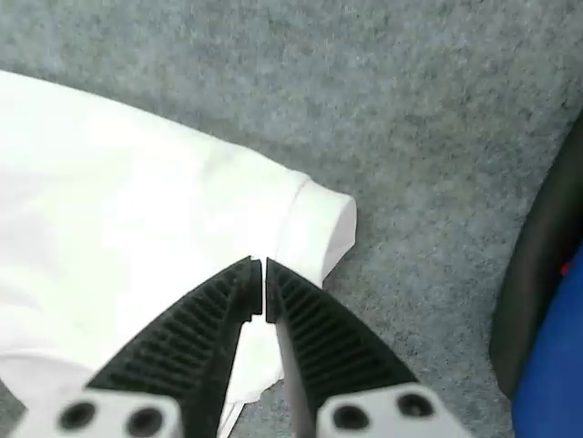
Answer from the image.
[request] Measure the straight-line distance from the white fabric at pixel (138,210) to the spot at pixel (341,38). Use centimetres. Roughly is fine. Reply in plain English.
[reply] Roughly 11 cm.
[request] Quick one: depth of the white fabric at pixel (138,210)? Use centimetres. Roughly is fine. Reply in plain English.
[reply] Close to 18 cm.
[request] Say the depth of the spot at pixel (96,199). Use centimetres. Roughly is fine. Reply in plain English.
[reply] About 18 cm from the camera.
